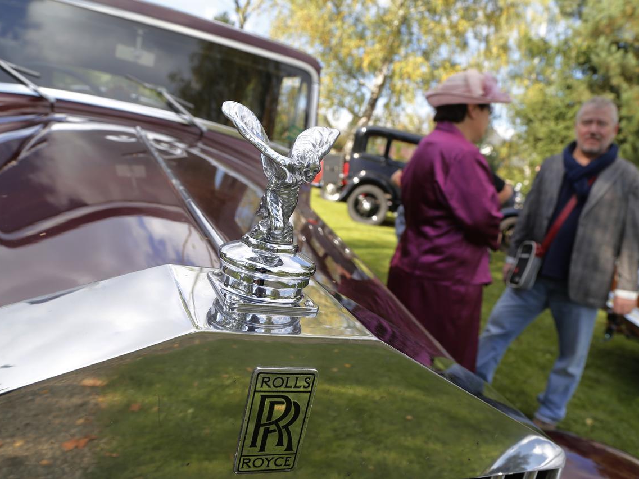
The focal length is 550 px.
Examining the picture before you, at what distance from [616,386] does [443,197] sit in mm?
2723

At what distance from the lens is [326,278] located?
4.36 ft

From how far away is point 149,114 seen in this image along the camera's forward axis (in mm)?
2251

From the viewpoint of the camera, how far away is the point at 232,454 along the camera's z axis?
2.56 feet

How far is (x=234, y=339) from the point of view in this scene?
74 cm

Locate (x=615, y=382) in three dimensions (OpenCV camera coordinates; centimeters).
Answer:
(214, 103, 401)

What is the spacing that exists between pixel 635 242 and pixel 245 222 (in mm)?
2066

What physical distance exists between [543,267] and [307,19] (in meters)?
14.3

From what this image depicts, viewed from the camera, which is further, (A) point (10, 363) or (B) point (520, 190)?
(B) point (520, 190)

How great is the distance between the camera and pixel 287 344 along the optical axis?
775 millimetres

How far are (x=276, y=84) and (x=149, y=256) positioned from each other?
69.1 inches

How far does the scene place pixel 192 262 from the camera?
1.08 metres

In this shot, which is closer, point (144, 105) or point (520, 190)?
point (144, 105)

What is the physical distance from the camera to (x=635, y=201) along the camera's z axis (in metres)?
2.59

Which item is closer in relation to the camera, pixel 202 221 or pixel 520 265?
pixel 202 221

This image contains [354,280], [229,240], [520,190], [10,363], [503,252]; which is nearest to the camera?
[10,363]

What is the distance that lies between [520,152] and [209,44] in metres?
20.6

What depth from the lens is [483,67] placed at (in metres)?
16.2

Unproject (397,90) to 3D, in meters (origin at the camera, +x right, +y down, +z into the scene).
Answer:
(2.17, -4.18, 15.48)

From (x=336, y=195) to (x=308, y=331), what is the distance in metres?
10.7

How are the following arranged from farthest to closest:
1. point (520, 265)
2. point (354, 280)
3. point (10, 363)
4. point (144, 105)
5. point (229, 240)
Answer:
point (520, 265)
point (144, 105)
point (354, 280)
point (229, 240)
point (10, 363)

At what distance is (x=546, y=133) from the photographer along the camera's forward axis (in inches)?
590

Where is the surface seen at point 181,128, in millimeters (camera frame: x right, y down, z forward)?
(-576, -464, 2300)
